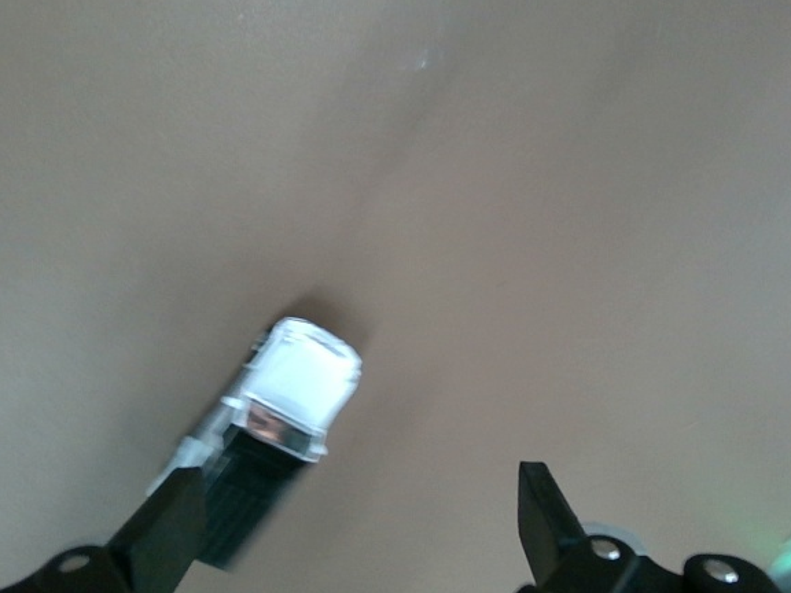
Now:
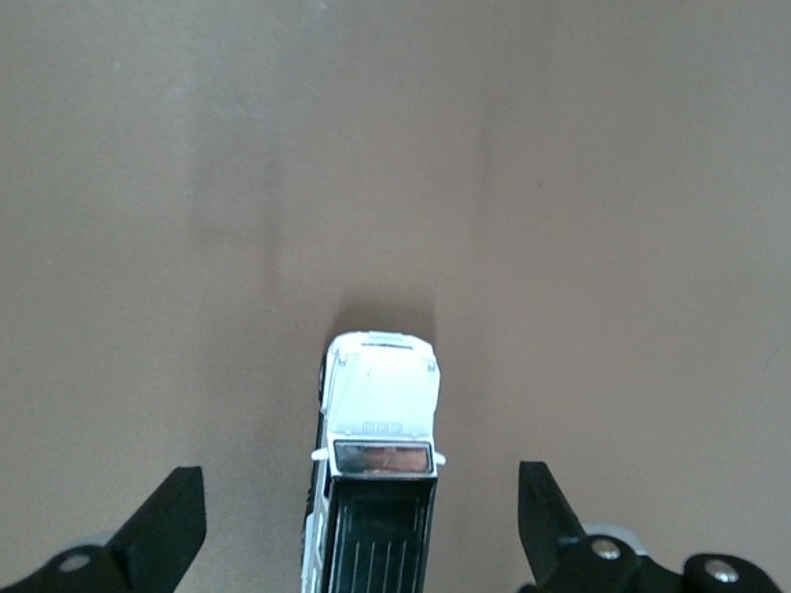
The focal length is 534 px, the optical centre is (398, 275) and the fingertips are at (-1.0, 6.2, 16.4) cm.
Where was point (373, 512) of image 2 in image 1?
[250, 466]
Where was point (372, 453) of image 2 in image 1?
[273, 422]
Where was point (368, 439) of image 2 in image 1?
[275, 410]
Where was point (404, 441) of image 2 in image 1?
[300, 423]
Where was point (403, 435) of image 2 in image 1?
[301, 418]
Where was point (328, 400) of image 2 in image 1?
[262, 364]
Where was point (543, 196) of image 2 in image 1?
[498, 293]
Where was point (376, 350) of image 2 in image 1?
[316, 345]
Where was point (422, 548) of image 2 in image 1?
[266, 508]
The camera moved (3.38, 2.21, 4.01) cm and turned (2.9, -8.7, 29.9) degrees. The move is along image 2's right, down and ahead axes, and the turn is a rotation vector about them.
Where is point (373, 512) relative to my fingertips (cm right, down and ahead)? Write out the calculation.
In image 1: (250, 466)
Lens distortion: small
Without the rotation = (250, 466) rotated by (-2.9, 8.7, -29.9) degrees = (450, 521)
Shift in x = 450 - 373 = 77 px
Pixels from centre = 450 - 398 = 52 px
Depth = (focal length * move right - pixels from centre * move ahead) / shift = (534 * 3.38 - 52 * 4.01) / 77 = (1804.92 - 208.52) / 77 = 1596.4 / 77 = 20.7 cm
Right of the camera = (x - centre x) * depth / focal length = (373 - 398) * 20.7 / 534 = -1.0 cm
Down from the camera = (y - centre y) * depth / focal length = (512 - 275) * 20.7 / 534 = 9.2 cm
From the fingertips = (right, down, depth) - fingertips = (-1.0, 9.2, 20.7) - (-1.0, 6.2, 16.4) = (0.0, 3.0, 4.3) cm
Between the fingers? no
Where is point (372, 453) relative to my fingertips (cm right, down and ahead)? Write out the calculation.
In image 1: (273, 422)
Lens distortion: small
Without the rotation = (273, 422) rotated by (-2.9, 8.7, -29.9) degrees = (448, 471)
Shift in x = 448 - 372 = 76 px
Pixels from centre = 448 - 398 = 50 px
Depth = (focal length * move right - pixels from centre * move ahead) / shift = (534 * 3.38 - 50 * 4.01) / 76 = (1804.92 - 200.5) / 76 = 1604.42 / 76 = 21.1 cm
Right of the camera = (x - centre x) * depth / focal length = (372 - 398) * 21.1 / 534 = -1.0 cm
Down from the camera = (y - centre y) * depth / focal length = (453 - 275) * 21.1 / 534 = 7.0 cm
From the fingertips = (right, down, depth) - fingertips = (-1.0, 7.0, 21.1) - (-1.0, 6.2, 16.4) = (0.0, 0.8, 4.7) cm
Between the fingers? no
